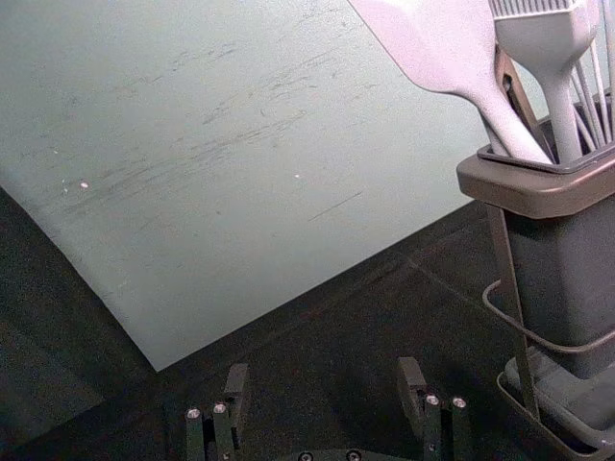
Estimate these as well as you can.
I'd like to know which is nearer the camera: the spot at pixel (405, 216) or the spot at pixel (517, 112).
the spot at pixel (517, 112)
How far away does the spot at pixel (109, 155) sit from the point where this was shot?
about 0.58 meters
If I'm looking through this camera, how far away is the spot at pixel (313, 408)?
about 0.29 meters
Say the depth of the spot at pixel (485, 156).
about 0.17 meters
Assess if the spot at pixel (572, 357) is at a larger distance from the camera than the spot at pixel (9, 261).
no
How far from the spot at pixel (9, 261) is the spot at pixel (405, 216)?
about 0.68 meters
